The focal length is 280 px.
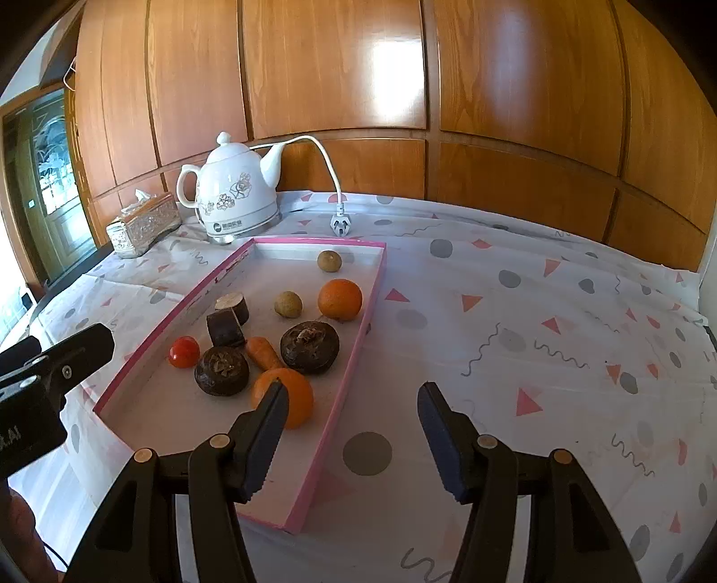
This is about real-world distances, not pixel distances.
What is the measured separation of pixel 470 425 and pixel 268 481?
12.8cm

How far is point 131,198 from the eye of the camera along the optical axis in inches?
28.27

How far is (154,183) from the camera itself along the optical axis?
0.65 meters

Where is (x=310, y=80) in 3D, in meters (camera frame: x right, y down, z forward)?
(-0.081, -0.442, 0.382)

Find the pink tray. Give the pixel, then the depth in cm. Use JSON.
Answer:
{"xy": [354, 359], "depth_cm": 19.4}

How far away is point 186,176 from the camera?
61.1 centimetres

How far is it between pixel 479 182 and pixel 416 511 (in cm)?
49.5

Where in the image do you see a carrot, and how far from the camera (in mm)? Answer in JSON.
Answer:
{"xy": [263, 352], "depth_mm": 205}

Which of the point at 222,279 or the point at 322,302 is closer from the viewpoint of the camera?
the point at 322,302

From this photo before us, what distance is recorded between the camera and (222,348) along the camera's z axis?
201mm

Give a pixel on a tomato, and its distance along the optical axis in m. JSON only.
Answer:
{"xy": [184, 352], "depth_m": 0.205}

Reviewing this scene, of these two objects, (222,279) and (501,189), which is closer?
(222,279)

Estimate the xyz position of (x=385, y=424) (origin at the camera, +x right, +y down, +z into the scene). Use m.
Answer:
(0.022, 0.076, 0.176)

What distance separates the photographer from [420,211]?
1.524ft

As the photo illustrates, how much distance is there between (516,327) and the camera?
0.25 m

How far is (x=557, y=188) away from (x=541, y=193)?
1.43 inches

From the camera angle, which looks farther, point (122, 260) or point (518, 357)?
point (122, 260)

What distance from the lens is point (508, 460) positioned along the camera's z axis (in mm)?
61

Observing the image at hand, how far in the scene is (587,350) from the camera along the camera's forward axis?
21.4 cm

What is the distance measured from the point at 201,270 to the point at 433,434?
38.4 centimetres
